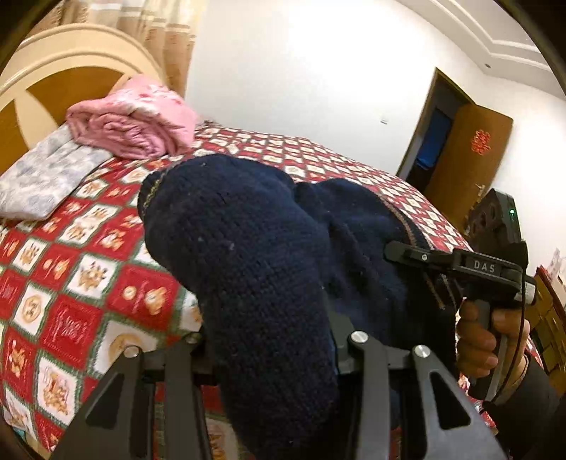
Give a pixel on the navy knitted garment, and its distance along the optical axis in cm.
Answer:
(255,265), 6.9 cm

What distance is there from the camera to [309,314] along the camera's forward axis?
69mm

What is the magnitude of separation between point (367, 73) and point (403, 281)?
2329 millimetres

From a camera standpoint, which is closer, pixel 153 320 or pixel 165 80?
pixel 153 320

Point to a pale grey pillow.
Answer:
(46, 177)

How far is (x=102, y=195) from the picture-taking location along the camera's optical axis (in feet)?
1.12

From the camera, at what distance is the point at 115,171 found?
0.42 metres

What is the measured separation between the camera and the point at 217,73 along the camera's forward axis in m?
1.38

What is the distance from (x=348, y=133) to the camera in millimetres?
1936

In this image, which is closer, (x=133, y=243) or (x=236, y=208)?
(x=236, y=208)

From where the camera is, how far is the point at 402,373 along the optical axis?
0.06m

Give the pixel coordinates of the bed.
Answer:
[74, 283]

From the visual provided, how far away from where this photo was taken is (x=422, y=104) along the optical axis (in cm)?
170.5

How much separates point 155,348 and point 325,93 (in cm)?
220.0

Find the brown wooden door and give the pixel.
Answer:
(467, 166)

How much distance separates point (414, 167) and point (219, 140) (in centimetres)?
433.5

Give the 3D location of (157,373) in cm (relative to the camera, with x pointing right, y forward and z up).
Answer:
(-4.4, 6.0, -4.8)

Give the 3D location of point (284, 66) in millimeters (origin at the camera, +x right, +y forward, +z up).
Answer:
(71, 1459, 1553)

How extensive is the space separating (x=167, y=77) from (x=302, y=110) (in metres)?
1.24

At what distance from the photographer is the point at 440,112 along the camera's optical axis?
2755 mm

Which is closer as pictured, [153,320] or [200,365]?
[200,365]
